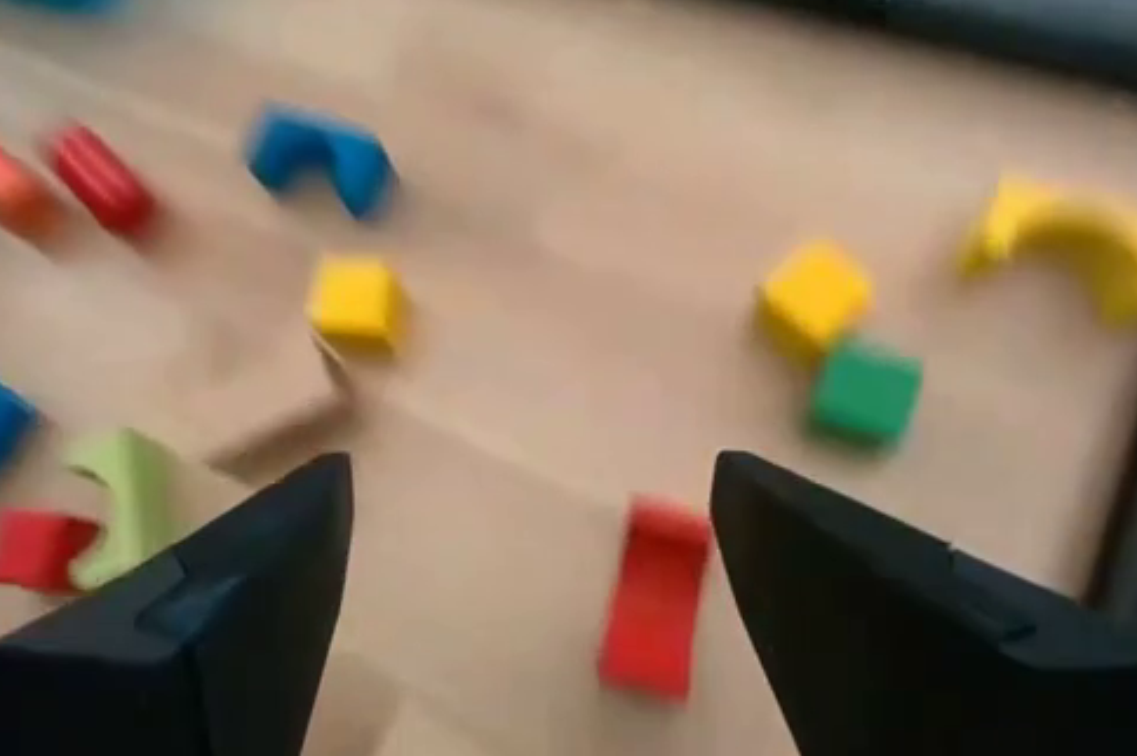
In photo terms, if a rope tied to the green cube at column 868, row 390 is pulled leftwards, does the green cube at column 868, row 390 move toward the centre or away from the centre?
Toward the centre.
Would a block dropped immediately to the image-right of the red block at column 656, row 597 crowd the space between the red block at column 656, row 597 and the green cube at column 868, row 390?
Yes.
